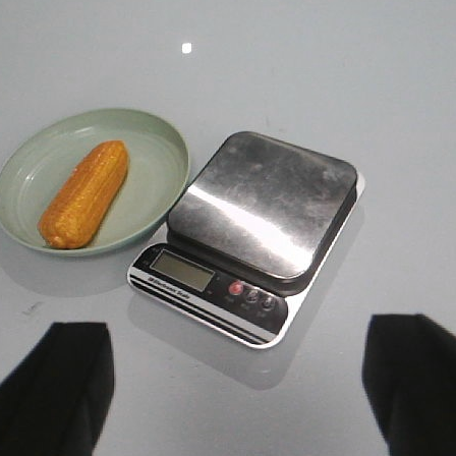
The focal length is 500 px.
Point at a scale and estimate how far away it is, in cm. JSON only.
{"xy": [235, 255], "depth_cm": 40.8}
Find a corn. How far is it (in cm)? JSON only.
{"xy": [70, 220], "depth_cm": 44.3}
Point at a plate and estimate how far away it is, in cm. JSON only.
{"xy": [32, 176], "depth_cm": 53.3}
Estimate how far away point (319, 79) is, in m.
0.609
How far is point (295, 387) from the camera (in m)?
0.376
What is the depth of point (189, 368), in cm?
39.2
